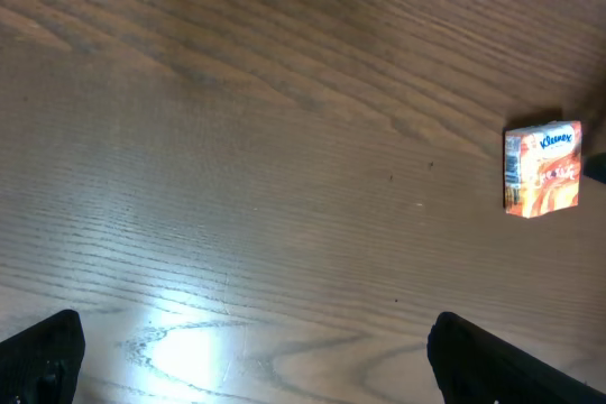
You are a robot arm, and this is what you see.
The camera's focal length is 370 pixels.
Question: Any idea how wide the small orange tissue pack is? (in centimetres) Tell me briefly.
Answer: The small orange tissue pack: about 6.1 cm.

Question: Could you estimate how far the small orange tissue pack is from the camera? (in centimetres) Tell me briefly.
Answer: Roughly 30.2 cm from the viewpoint.

